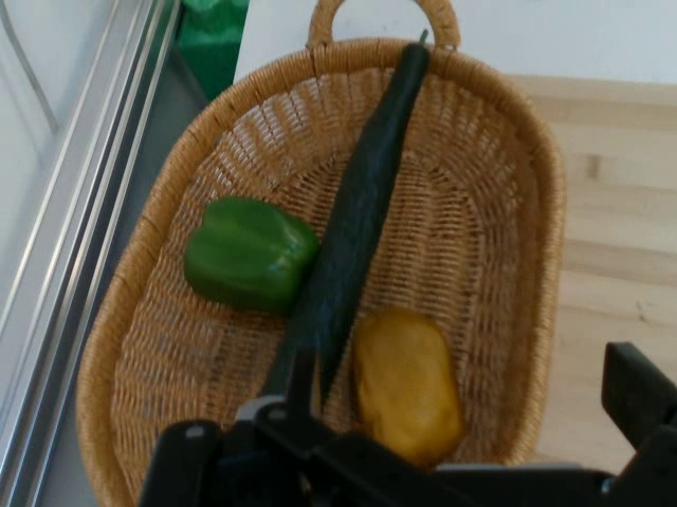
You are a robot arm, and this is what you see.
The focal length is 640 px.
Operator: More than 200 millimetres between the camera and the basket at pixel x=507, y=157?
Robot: yes
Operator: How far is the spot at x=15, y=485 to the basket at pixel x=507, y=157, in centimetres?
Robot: It comes to 42.2 centimetres.
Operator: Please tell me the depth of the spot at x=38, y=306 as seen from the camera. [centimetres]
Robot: Depth: 53.8 centimetres.
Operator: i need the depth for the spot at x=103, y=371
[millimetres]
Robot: It's 388 millimetres away.
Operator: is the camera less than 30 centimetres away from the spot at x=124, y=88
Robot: no
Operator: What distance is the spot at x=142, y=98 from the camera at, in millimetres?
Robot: Somewhere near 691 millimetres.
